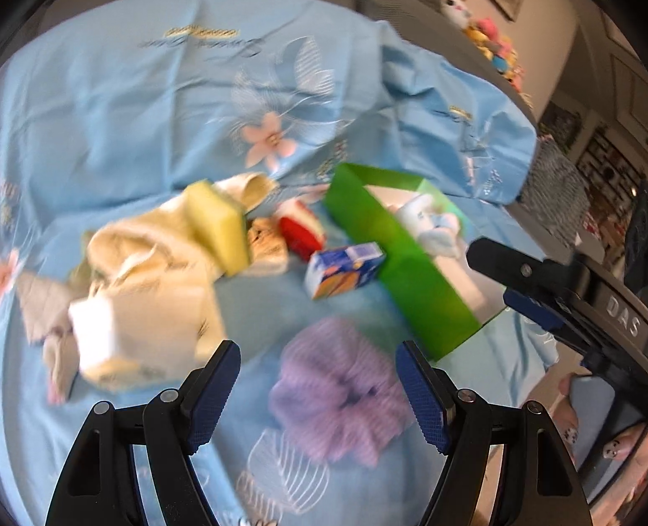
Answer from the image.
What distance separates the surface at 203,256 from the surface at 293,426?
16.2 centimetres
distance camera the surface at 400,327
26.7 centimetres
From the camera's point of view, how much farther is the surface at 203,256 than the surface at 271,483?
7.4 centimetres
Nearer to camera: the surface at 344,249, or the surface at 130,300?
the surface at 130,300
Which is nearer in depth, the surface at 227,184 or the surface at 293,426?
the surface at 293,426
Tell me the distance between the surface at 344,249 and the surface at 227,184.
15.6 centimetres
